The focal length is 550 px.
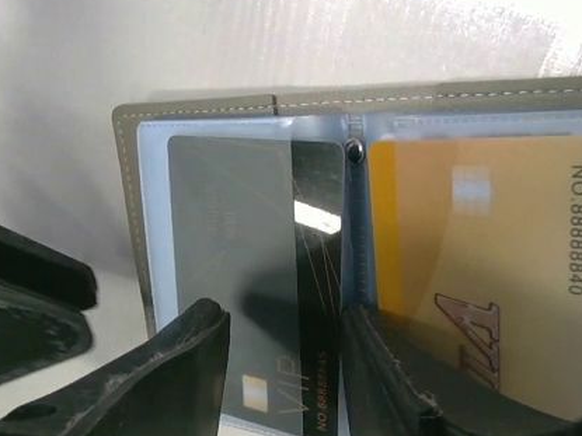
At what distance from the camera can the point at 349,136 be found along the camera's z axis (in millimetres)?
138

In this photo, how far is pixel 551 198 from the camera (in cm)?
10.9

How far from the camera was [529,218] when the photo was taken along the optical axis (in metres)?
0.112

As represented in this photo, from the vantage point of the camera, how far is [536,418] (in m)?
0.071

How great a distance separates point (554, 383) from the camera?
118mm

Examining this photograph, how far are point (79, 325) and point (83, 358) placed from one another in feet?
0.244

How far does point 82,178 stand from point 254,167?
9.1 centimetres

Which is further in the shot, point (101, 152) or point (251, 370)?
point (101, 152)

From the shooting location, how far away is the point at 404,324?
0.134m

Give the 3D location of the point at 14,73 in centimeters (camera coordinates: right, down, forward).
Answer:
(-10.9, -5.7, 22.0)

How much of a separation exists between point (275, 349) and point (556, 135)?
95 mm

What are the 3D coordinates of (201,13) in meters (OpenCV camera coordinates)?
(-0.027, -0.060, 0.165)

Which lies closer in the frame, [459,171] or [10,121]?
[459,171]

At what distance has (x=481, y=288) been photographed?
121mm

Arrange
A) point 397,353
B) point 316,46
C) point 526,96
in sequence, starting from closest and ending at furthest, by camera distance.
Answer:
point 397,353 → point 526,96 → point 316,46

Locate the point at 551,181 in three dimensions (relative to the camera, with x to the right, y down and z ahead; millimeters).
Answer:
(51, -7, 108)

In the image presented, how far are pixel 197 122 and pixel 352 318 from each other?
74 millimetres

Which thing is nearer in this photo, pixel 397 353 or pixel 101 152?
pixel 397 353

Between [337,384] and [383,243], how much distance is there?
4.6 centimetres

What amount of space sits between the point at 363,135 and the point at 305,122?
0.017m

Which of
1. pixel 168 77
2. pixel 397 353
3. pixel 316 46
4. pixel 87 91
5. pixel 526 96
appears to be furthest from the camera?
pixel 87 91

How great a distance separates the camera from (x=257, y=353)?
0.165 metres

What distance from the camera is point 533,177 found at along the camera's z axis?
4.33 inches
